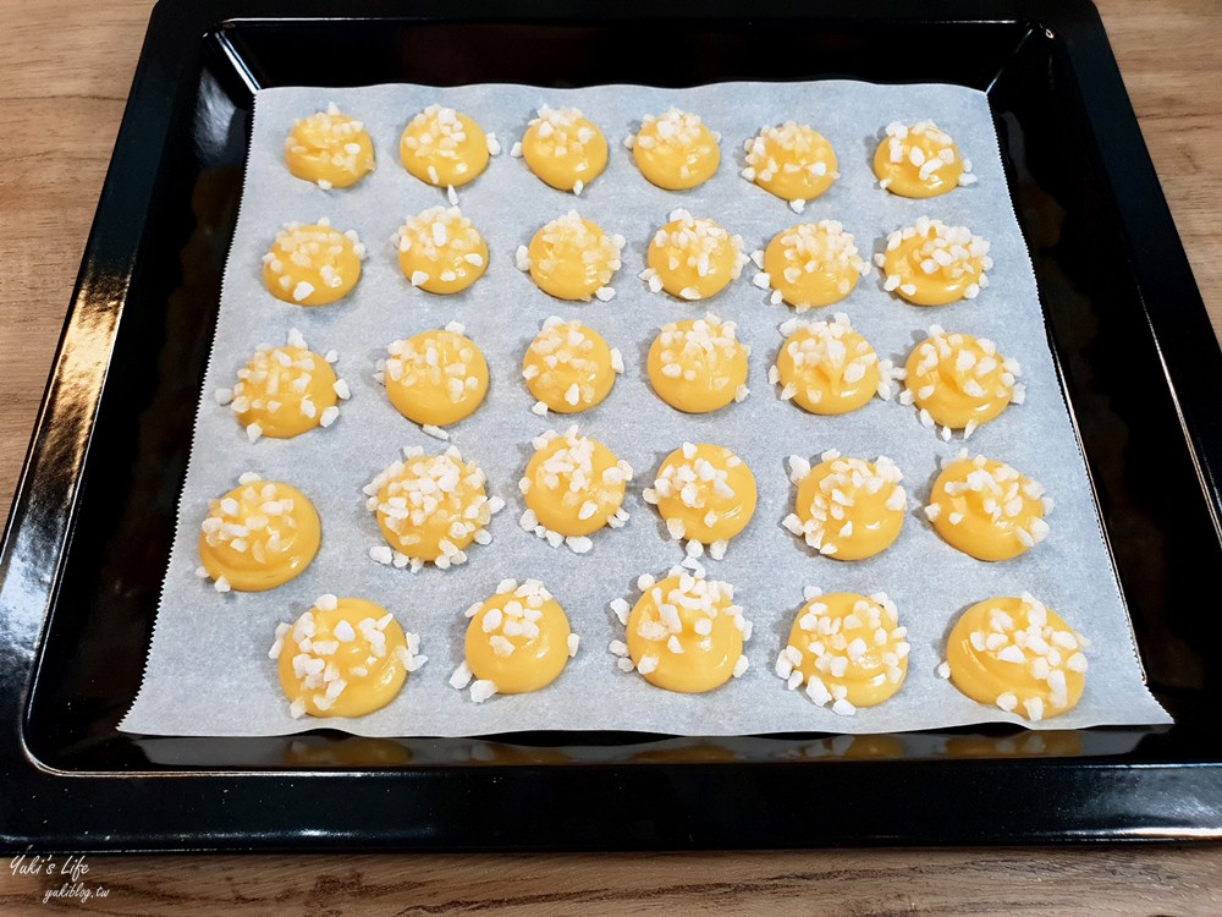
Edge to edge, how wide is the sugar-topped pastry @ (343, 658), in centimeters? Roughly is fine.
5 centimetres, roughly.
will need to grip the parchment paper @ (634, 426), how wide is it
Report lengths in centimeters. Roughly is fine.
33 centimetres wide.
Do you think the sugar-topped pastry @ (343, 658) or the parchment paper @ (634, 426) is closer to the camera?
That would be the sugar-topped pastry.
